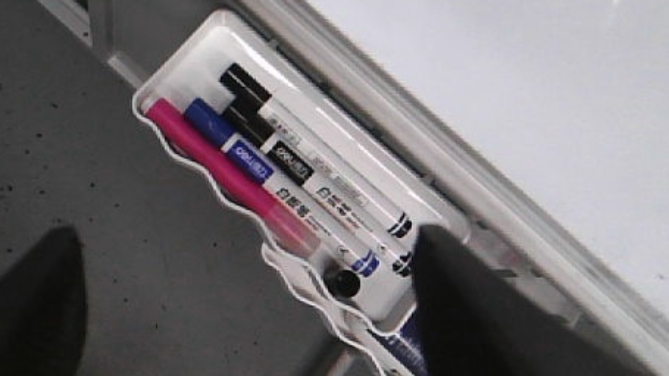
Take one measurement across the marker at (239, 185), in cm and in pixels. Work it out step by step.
True size: about 12.6 cm
Endpoints: (153, 105), (312, 253)
Size in the image = sqrt((312 - 153)^2 + (253 - 105)^2) = 217 px
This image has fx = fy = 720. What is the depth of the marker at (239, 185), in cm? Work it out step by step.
Distance from the camera = focal length * true size / size in the image = 720 * 12.6 / 217 = 41.8 cm
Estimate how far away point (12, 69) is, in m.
1.07
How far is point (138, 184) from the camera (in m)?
1.05
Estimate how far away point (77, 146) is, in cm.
105.3
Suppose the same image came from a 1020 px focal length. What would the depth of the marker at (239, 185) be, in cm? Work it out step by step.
Distance from the camera = focal length * true size / size in the image = 1020 * 12.6 / 217 = 59.2 cm
